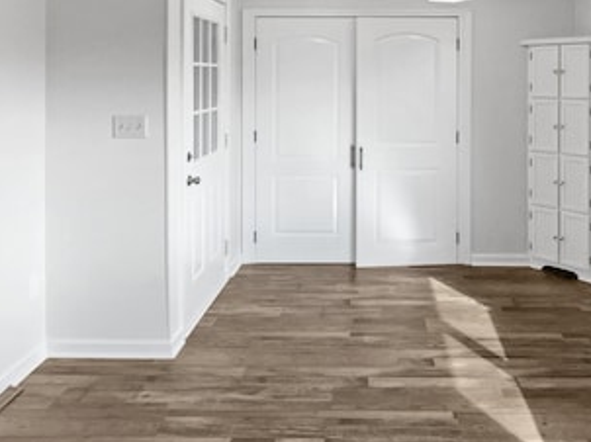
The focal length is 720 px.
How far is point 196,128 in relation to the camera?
448 centimetres

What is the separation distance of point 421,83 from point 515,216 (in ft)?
4.20

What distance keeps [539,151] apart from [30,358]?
11.9 feet

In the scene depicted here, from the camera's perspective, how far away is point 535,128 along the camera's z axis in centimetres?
529

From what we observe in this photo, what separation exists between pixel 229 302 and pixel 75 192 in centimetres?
140

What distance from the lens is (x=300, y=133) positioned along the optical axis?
5.70 m

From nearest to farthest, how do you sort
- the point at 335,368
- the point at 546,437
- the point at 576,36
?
the point at 546,437, the point at 335,368, the point at 576,36

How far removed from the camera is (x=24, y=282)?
3810 millimetres

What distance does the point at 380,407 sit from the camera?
3.27m

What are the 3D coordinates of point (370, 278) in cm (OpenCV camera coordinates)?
(57, 42, 540)

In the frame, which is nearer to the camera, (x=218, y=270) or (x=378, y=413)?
(x=378, y=413)

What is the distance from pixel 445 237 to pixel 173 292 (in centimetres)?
249

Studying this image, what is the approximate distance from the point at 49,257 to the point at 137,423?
46.9 inches

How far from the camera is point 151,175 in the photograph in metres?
3.88

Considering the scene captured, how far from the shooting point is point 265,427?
3143mm

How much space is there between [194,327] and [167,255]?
68 centimetres

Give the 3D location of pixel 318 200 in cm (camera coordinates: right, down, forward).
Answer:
(19, -17, 579)

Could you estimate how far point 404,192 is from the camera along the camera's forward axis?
5.66 metres

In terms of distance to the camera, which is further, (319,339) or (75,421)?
(319,339)

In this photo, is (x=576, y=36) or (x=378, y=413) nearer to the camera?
(x=378, y=413)

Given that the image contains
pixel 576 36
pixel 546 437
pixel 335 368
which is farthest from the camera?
pixel 576 36

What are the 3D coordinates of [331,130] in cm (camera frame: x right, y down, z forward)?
(29, -72, 567)

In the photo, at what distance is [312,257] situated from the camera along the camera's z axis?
5.87 metres
